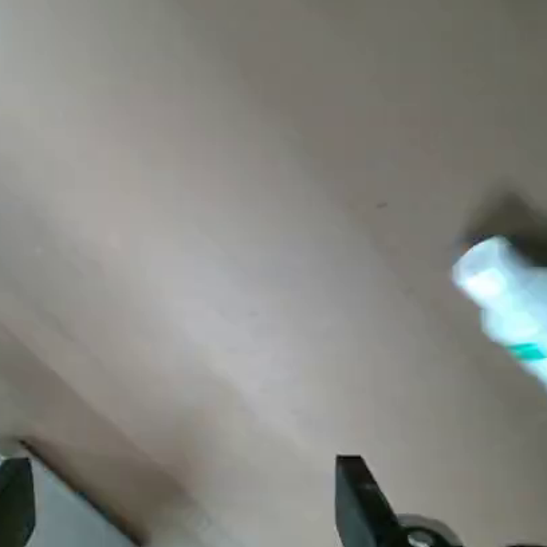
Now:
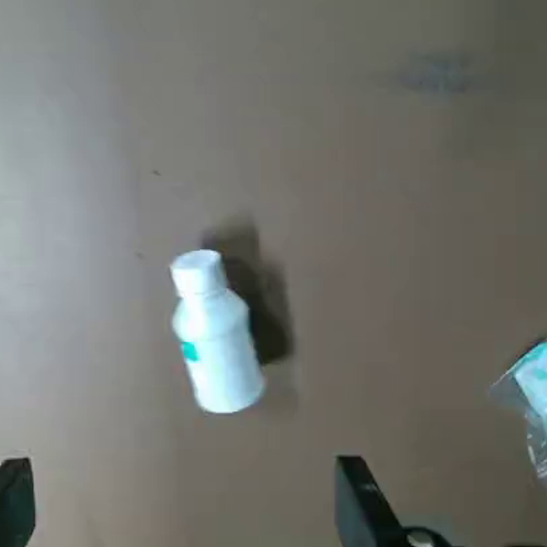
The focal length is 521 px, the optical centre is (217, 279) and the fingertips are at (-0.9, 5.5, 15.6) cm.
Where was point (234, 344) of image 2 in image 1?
out of view
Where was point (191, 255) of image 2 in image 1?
[470, 258]
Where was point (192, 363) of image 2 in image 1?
[539, 363]
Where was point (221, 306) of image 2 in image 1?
[537, 289]
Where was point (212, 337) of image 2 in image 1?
out of view
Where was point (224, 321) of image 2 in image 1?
out of view
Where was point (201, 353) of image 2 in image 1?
[546, 347]
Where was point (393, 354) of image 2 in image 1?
out of view
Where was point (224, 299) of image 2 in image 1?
[536, 280]
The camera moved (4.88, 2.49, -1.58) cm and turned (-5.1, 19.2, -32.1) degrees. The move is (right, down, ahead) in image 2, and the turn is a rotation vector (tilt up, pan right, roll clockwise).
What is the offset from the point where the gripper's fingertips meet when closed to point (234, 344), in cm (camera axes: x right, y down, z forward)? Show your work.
Match in image 1: out of view, so can't triangulate
Estimated depth ≈ 32.1 cm
Right of the camera = (x − centre x) × depth / focal length = (234 − 217) × 32.1 / 521 = 1.0 cm
Down from the camera = (y − centre y) × depth / focal length = (344 − 279) × 32.1 / 521 = 4.0 cm
From the fingertips = (right, down, depth) − fingertips = (1.0, 4.0, 32.1) − (-0.9, 5.5, 15.6) = (1.9, -1.5, 16.5) cm
Between the fingers? no
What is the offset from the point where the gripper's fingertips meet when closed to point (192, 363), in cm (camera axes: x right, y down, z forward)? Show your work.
Match in image 1: (539, 363)
Lens distortion: small
With the camera's turn undone = (539, 363) rotated by (5.1, -19.2, 32.1) degrees = (270, 404)
Disparity in x = 270 − 192 = 78 px
Pixels from centre = 270 − 217 = 53 px
Depth = (focal length × move right − pixels from centre × move ahead) / disparity = (521 × 4.88 − 53 × (-1.58)) / 78 = (2542.48 − (-83.74)) / 78 = 2626.22 / 78 = 33.7 cm
Right of the camera = (x − centre x) × depth / focal length = (192 − 217) × 33.7 / 521 = -1.6 cm
Down from the camera = (y − centre y) × depth / focal length = (363 − 279) × 33.7 / 521 = 5.4 cm
From the fingertips = (right, down, depth) − fingertips = (-1.6, 5.4, 33.7) − (-0.9, 5.5, 15.6) = (-0.7, -0.1, 18.1) cm
Between the fingers? no
